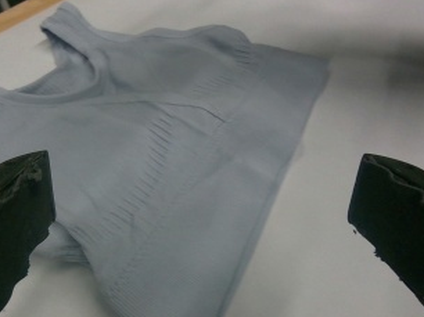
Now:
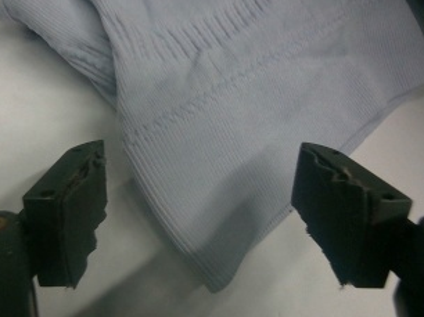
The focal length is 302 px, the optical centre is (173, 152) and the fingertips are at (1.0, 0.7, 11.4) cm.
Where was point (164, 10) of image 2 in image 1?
[103, 200]
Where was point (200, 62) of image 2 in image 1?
[135, 223]
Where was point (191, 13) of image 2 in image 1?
[120, 192]
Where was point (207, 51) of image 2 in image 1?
[137, 213]
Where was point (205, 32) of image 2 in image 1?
[132, 200]
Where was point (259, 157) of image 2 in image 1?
[199, 264]
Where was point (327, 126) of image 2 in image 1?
[239, 213]
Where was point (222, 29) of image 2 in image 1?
[142, 192]
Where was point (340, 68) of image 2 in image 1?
[231, 170]
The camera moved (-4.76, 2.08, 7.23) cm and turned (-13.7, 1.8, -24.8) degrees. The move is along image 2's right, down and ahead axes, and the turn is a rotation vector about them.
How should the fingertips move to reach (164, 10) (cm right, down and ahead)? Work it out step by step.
In image 1: (103, 200)
Lens distortion: small
Without the rotation = (103, 200) rotated by (13.7, -1.8, 24.8) degrees = (95, 93)
Parallax in y = 93 - 10 = 83 px
Pixels from centre = 93 - 152 = -59 px
Depth = (focal length * move down - pixels from centre * move ahead) / parallax = (302 * 2.08 - (-59) * 7.23) / 83 = (628.16 - (-426.57)) / 83 = 1054.73 / 83 = 12.7 cm
Right of the camera = (x - centre x) * depth / focal length = (164 - 173) * 12.7 / 302 = -0.4 cm
Down from the camera = (y - centre y) * depth / focal length = (10 - 152) * 12.7 / 302 = -6.0 cm
Offset = (right, down, depth) - fingertips = (-0.4, -6.0, 12.7) - (1.0, 0.7, 11.4) = (-1.4, -6.7, 1.3) cm
Would the fingertips close on that exact spot? no
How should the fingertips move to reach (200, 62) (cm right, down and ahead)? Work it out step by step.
In image 1: (135, 223)
Lens distortion: small
Without the rotation = (135, 223) rotated by (13.7, -1.8, 24.8) degrees = (116, 128)
Parallax in x = 116 - 200 = -84 px
Pixels from centre = 116 - 173 = -57 px
Depth = (focal length * move right - pixels from centre * move ahead) / parallax = (302 * (-4.76) - (-57) * 7.23) / (-84) = (-1437.52 - (-412.11)) / (-84) = -1025.41 / (-84) = 12.2 cm
Right of the camera = (x - centre x) * depth / focal length = (200 - 173) * 12.2 / 302 = 1.1 cm
Down from the camera = (y - centre y) * depth / focal length = (62 - 152) * 12.2 / 302 = -3.6 cm
Offset = (right, down, depth) - fingertips = (1.1, -3.6, 12.2) - (1.0, 0.7, 11.4) = (0.1, -4.3, 0.8) cm
Would the fingertips close on that exact spot? no
